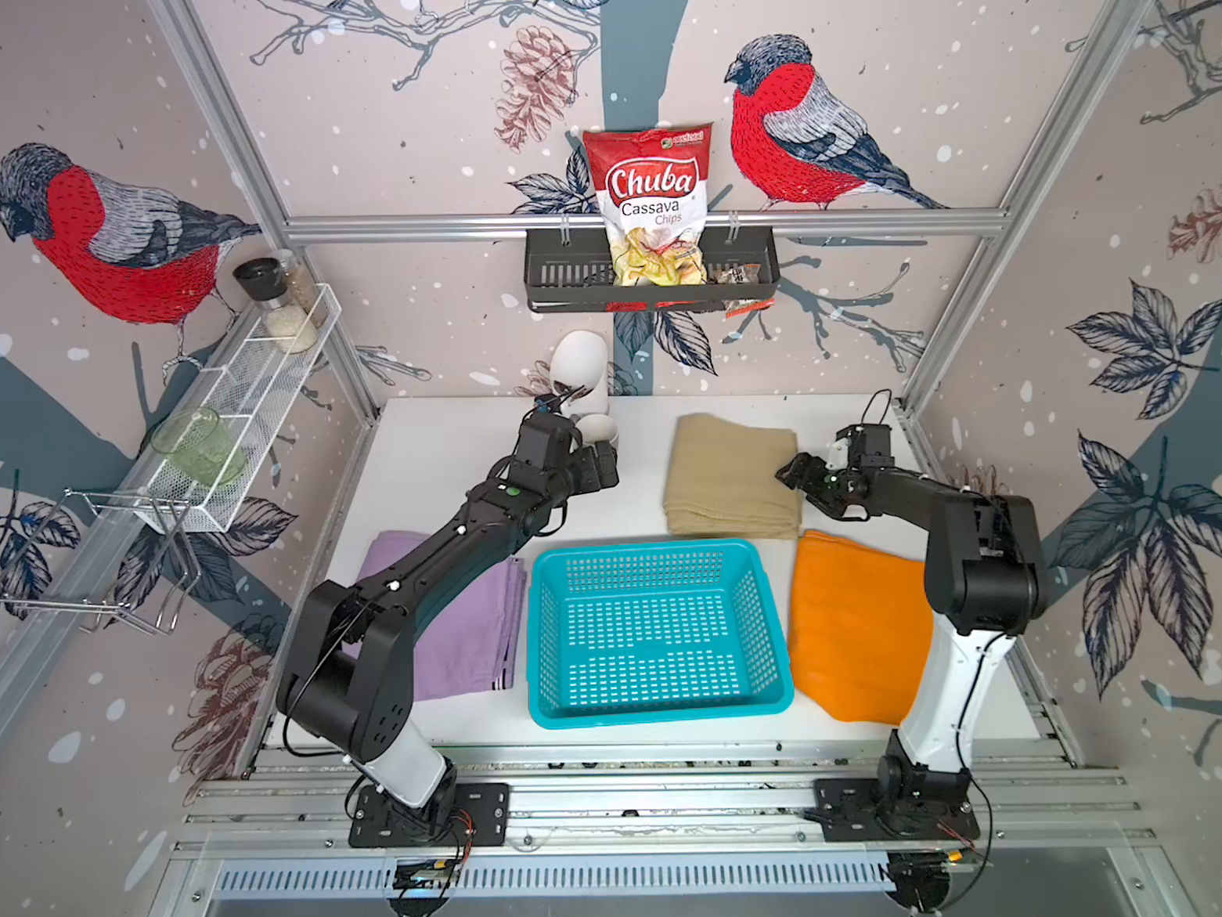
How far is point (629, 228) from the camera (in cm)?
84.6
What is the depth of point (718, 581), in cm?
94.7
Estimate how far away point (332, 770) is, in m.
0.815
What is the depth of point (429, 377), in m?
1.229
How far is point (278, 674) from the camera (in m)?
0.926
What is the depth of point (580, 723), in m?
0.724
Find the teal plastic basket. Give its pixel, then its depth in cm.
(614, 642), 90.4 cm
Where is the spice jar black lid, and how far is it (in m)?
(262, 278), 0.801 m
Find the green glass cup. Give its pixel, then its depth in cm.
(196, 440), 70.6 cm
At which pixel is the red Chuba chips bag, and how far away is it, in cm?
(650, 182), 81.4 cm
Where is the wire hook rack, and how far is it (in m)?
(107, 555), 0.596 m
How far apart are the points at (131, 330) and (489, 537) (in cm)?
52.6
